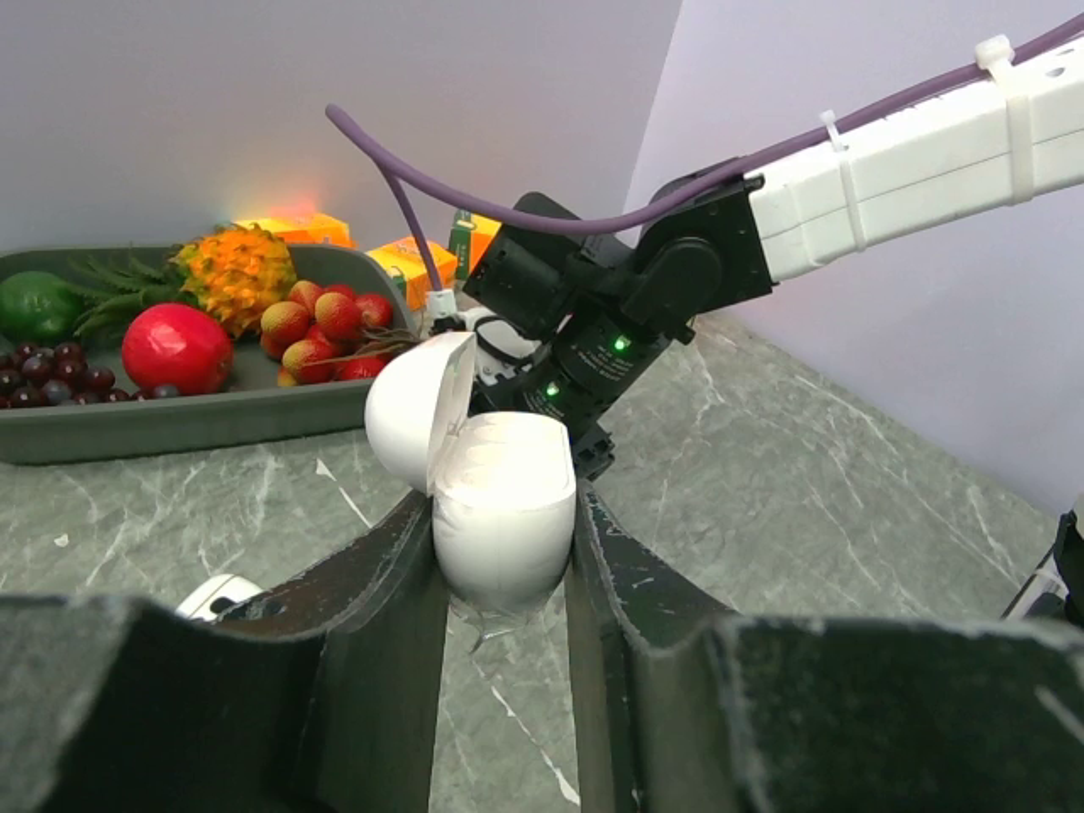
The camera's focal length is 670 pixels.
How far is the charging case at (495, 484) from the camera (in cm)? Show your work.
Actual size ~ 4.6 cm
Edge pixels: (418, 347), (553, 588)
Size in the image = sqrt((553 - 418)**2 + (588 - 347)**2) = 276 px
Distance = focal length * actual size / size in the image = 670 * 4.6 / 276 = 11.2 cm
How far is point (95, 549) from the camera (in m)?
0.435
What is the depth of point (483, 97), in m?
0.803
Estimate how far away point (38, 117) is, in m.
0.564
